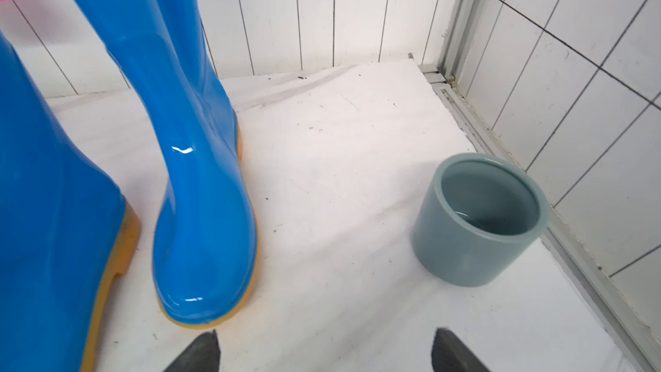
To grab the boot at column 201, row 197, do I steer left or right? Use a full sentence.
Relative to my fingers, the boot at column 201, row 197 is on my left.
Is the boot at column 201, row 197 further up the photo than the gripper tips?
Yes.
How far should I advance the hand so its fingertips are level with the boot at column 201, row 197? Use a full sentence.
The boot at column 201, row 197 lies ahead of the gripper tips, along the gripper axis, by 12.0 cm.
